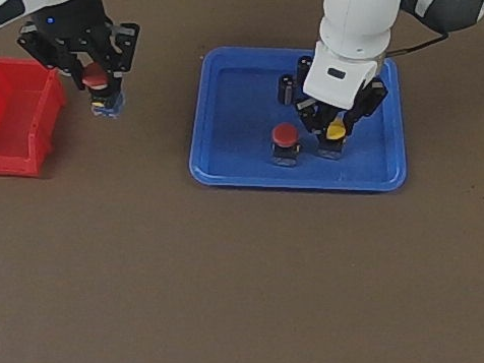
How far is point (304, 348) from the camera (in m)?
0.830
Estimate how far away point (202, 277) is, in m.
0.882
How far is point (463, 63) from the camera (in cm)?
111.3
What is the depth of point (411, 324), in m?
0.851
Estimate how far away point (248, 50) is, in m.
1.087
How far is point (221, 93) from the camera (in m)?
1.061
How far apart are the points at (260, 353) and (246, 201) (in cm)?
21.8
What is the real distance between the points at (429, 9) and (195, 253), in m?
0.476
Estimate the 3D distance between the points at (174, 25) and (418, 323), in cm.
65.4
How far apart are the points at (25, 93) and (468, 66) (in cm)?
76.5
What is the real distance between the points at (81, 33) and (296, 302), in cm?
47.3
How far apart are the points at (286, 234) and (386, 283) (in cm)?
15.9
